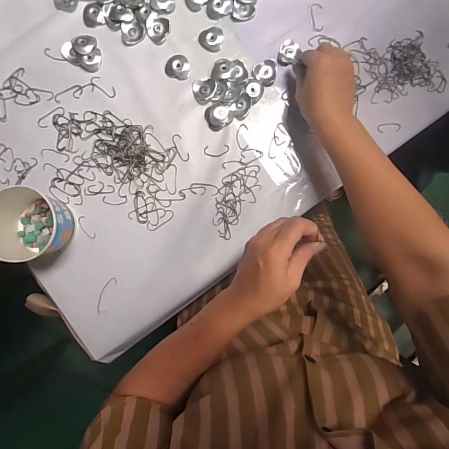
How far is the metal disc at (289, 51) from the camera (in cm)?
46.1
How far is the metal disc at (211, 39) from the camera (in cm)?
46.6
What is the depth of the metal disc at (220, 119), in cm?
46.1
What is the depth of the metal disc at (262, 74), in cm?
46.3
